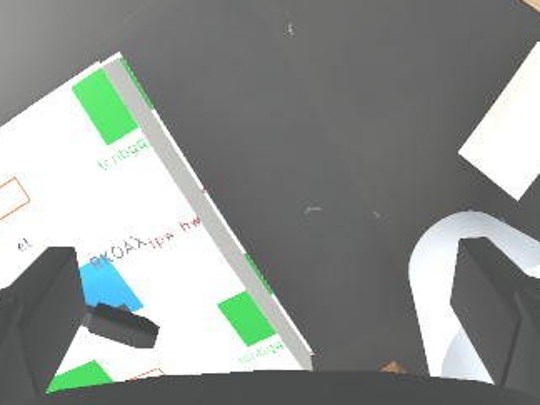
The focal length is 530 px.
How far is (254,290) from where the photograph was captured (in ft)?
0.769

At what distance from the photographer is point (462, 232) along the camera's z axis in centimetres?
22.4

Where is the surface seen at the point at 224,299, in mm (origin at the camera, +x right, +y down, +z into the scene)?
(-19, 40, 219)

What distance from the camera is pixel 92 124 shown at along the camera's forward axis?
0.189 m

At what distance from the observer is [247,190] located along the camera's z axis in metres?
0.238

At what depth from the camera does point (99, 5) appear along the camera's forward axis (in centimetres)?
20.4

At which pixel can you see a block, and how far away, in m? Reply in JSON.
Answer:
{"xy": [529, 119], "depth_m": 0.212}

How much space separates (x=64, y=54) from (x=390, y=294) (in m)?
0.193

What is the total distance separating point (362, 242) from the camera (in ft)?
0.823

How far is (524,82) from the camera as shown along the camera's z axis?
0.695 feet

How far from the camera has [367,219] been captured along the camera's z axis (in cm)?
24.6

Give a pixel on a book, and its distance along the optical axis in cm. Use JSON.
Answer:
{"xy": [117, 230], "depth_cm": 20.6}

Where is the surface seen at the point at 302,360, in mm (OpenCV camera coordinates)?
(16, 77, 250)

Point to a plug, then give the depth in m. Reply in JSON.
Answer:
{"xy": [120, 325], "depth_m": 0.209}
